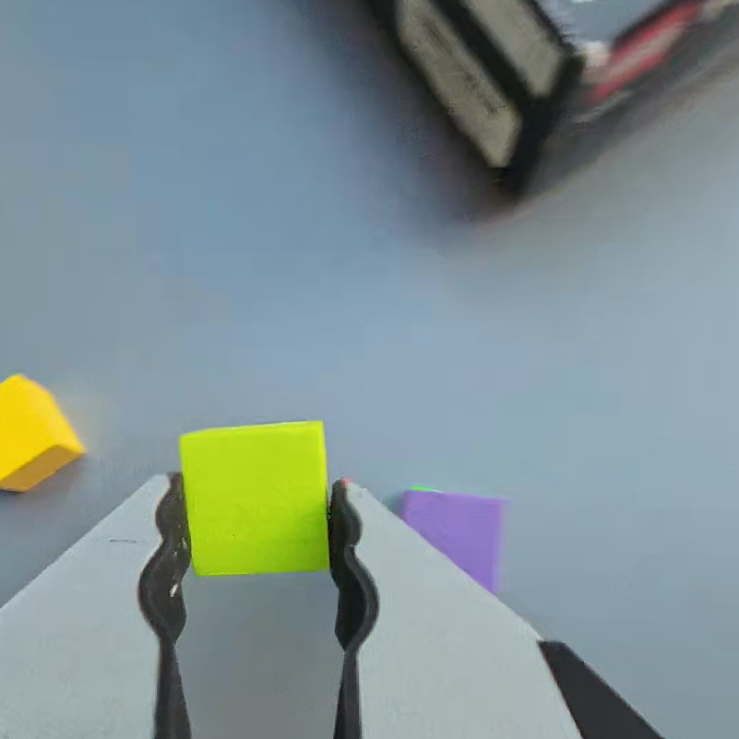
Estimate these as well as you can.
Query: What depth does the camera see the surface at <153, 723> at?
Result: I'd say 2.8 in.
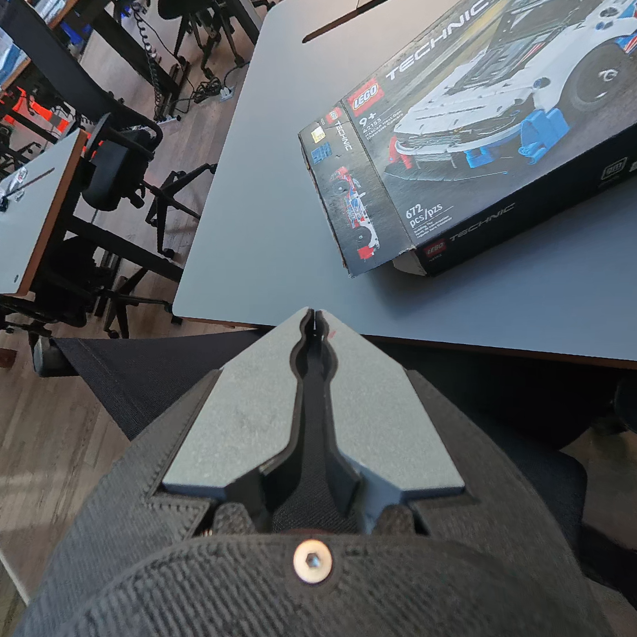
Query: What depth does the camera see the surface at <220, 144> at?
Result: I'd say 89.2 in.
